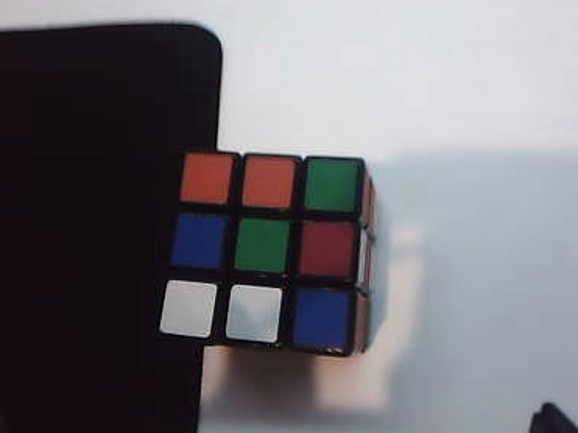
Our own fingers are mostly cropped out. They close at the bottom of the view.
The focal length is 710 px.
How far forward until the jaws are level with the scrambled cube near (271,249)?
3.8 in.
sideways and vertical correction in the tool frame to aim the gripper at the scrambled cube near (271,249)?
Left: 0.5 in; down: 1.9 in.
